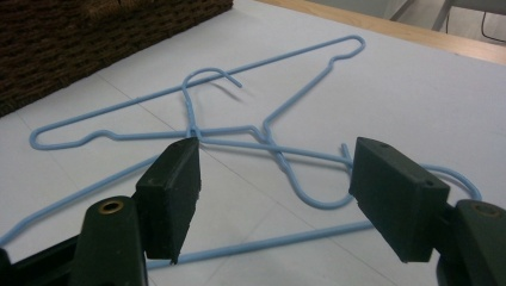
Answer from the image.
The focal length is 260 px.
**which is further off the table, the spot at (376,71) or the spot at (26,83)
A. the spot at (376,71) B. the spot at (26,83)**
B

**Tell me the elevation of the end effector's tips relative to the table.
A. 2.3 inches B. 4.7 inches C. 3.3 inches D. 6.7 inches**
C

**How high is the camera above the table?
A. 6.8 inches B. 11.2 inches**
A

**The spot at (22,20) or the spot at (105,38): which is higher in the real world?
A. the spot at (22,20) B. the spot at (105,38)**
A

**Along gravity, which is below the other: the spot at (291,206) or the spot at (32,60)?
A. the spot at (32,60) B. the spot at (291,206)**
B

